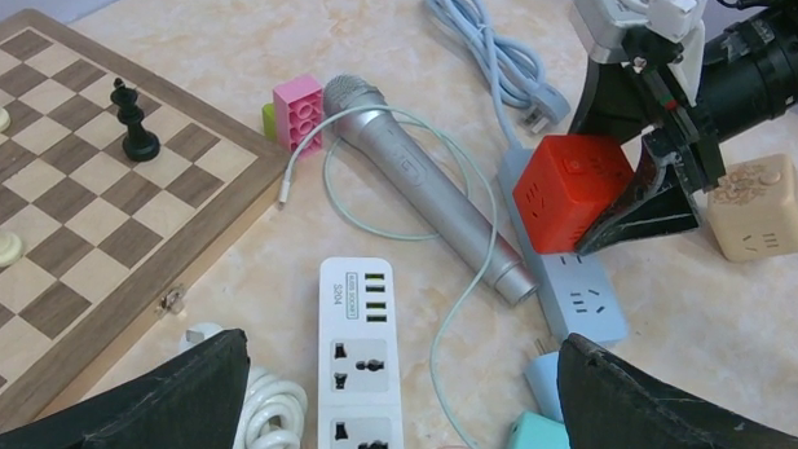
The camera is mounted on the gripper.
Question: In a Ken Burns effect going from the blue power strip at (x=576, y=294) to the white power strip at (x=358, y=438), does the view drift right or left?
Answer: Left

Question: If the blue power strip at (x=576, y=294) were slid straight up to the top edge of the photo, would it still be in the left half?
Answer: No

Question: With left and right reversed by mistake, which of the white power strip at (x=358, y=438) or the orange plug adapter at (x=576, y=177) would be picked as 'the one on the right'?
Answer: The white power strip

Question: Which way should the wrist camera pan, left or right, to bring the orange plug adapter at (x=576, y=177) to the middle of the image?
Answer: Right

